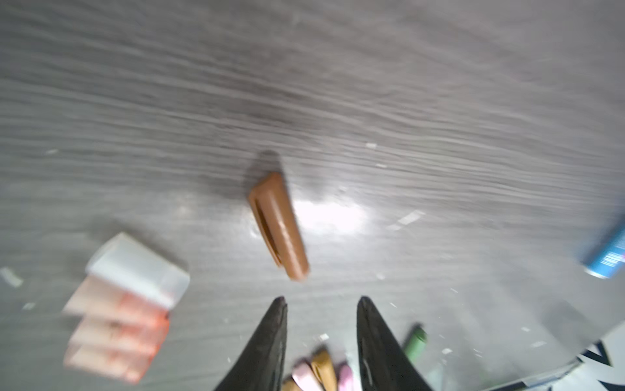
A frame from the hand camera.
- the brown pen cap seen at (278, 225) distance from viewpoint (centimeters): 10
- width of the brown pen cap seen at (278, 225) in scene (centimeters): 2
